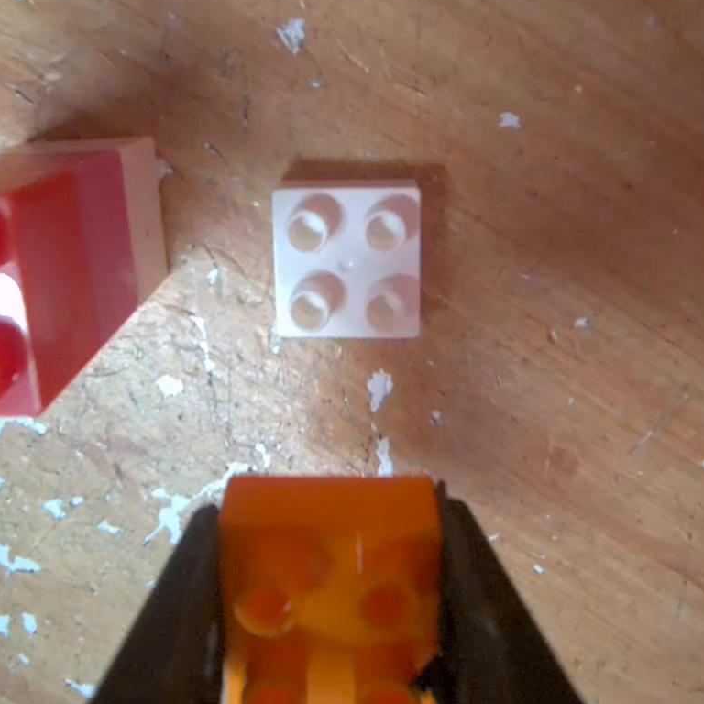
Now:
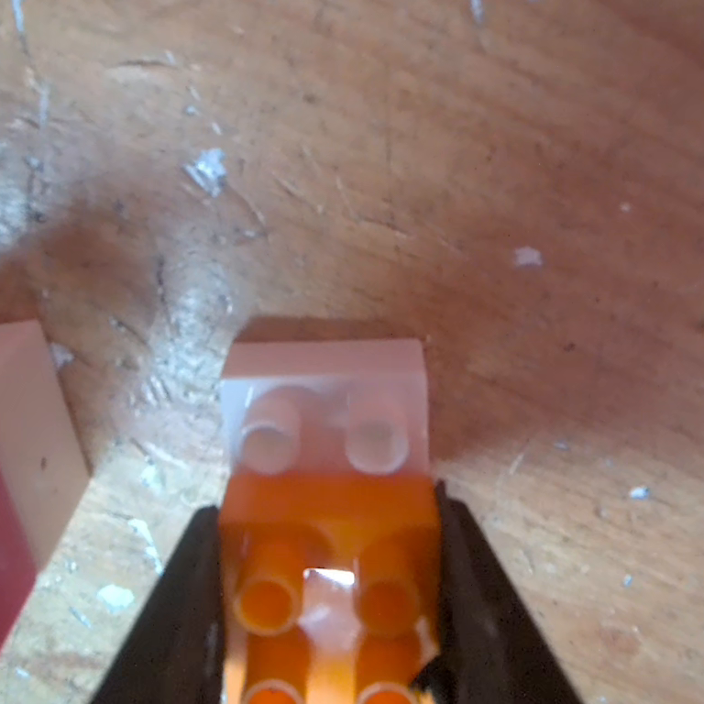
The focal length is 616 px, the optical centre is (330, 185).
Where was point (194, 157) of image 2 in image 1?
[284, 23]
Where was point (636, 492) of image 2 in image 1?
[580, 323]
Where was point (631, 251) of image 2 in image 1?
[581, 122]
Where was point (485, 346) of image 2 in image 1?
[474, 188]
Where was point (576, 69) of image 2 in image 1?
out of view
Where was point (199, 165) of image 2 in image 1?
[286, 30]
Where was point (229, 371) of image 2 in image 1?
[291, 176]
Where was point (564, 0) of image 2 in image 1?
out of view
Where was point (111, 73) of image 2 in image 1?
out of view
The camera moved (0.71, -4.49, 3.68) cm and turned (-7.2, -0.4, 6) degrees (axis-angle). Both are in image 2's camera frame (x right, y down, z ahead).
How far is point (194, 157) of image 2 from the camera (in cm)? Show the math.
Match in image 1: (284, 23)
Lens distortion: small, but non-square pixels can throw off triangulation
Estimated depth ≈ 9.4 cm
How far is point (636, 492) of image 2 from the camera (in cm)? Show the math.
Match in image 1: (580, 323)
Lens distortion: small, but non-square pixels can throw off triangulation
Estimated depth ≈ 10.8 cm
